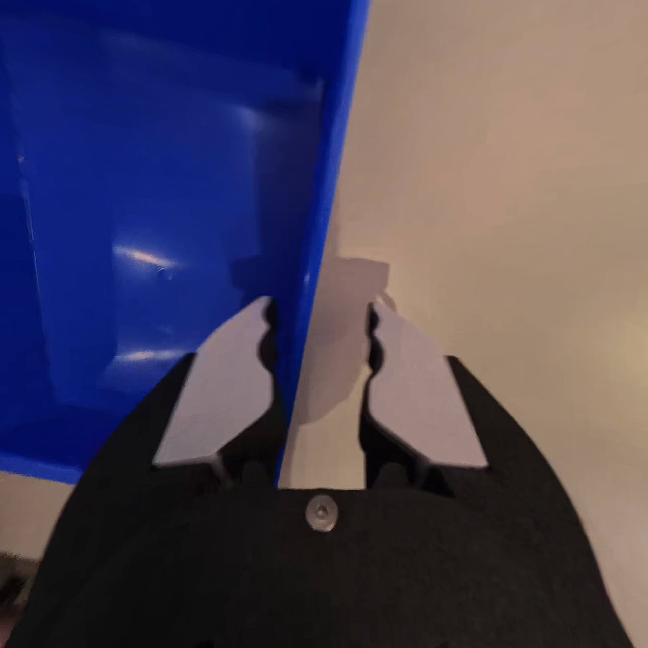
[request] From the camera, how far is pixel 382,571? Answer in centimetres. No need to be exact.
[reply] 4 centimetres
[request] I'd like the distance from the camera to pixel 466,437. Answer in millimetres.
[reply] 66 millimetres
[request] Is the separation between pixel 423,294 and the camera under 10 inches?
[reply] yep
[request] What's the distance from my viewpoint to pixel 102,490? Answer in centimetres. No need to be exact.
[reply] 5 centimetres
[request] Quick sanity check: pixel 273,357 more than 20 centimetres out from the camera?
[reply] nope
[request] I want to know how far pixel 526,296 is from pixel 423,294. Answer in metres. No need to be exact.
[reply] 0.07 metres
